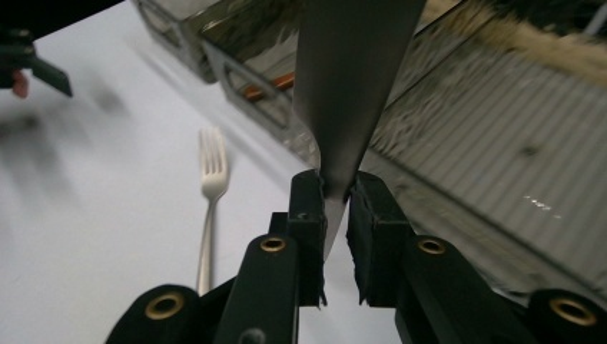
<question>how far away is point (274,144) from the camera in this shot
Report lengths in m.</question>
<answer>0.286</answer>
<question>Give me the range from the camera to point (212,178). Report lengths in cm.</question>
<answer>27.0</answer>
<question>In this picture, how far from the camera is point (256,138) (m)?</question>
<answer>0.292</answer>
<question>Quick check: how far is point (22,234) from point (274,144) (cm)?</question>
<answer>23.1</answer>
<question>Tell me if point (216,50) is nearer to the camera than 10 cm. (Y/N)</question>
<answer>N</answer>
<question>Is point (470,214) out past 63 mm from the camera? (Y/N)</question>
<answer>Y</answer>
